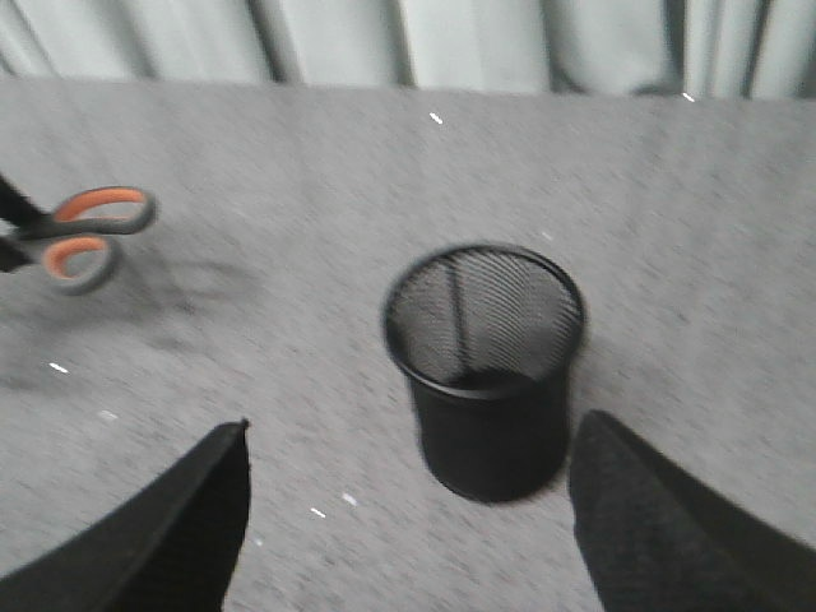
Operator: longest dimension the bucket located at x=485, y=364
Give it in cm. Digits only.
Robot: 12.5
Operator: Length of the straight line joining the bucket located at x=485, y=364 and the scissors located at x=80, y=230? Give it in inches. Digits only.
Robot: 9.8
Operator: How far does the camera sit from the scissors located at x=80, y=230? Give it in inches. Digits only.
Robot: 14.6
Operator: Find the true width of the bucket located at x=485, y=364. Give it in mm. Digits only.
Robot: 76
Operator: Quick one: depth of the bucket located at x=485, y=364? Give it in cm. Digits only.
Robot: 34.9
